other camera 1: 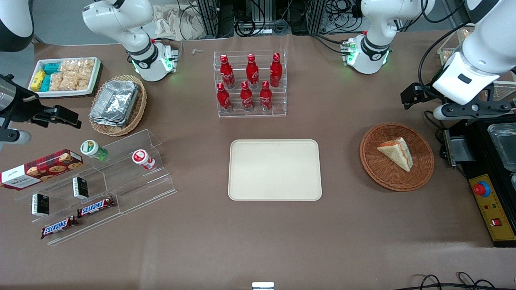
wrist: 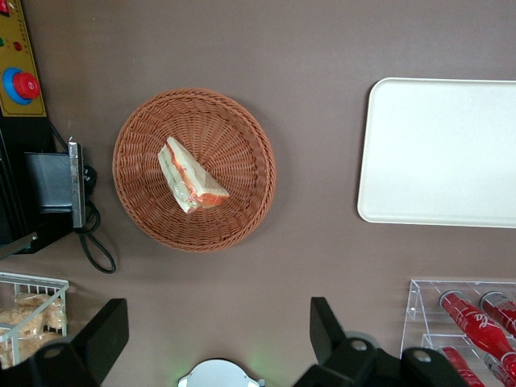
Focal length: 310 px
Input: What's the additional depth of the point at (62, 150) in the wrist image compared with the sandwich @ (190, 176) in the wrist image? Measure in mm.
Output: 100
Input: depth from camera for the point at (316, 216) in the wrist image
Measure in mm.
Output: 620
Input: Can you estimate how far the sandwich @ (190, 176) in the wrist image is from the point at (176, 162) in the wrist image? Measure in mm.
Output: 44
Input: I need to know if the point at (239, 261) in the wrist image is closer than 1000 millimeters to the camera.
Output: Yes.
